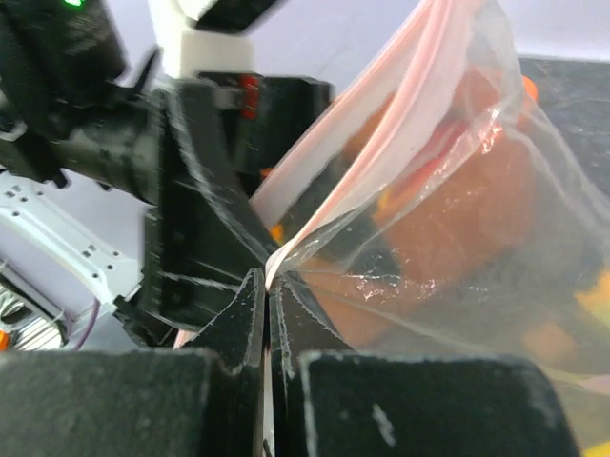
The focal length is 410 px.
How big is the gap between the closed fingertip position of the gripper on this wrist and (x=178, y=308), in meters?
0.051

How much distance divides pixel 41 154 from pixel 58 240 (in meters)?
0.241

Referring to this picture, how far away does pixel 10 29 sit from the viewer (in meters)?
0.165

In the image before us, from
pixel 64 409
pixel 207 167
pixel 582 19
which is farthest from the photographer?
pixel 582 19

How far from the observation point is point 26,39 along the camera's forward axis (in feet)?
0.562

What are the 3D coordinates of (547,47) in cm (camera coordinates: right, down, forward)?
(42.6, -32.1, 75.9)

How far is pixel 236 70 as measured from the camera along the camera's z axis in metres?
0.192

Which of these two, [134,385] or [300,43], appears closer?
[134,385]

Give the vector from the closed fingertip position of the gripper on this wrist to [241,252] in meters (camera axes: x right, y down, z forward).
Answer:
(-0.012, -0.008, 0.015)

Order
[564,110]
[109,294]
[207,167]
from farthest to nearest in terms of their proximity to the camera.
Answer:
[564,110] → [109,294] → [207,167]

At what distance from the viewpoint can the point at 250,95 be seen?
195mm

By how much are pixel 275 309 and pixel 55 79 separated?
16.5 centimetres

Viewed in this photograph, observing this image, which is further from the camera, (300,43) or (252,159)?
(300,43)

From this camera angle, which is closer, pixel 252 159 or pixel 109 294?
pixel 252 159

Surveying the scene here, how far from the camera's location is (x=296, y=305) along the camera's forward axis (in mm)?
107

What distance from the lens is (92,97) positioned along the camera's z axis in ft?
0.649

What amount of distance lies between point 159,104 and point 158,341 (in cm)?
40.3

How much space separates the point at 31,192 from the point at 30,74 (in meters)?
0.315

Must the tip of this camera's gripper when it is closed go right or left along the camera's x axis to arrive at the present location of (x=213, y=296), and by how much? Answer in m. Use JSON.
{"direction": "left", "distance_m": 0.025}

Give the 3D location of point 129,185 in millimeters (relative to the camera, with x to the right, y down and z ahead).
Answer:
(-93, -23, 211)

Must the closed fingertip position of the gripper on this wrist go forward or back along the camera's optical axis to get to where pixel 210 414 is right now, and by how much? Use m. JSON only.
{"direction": "back", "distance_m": 0.114}

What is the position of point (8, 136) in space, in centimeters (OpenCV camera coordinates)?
(-17.5, -5.4, 22.9)

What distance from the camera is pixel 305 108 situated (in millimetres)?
228

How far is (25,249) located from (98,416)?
0.819 meters

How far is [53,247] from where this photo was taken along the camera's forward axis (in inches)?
17.44

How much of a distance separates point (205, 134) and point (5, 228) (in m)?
0.702

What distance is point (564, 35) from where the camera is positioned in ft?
2.361
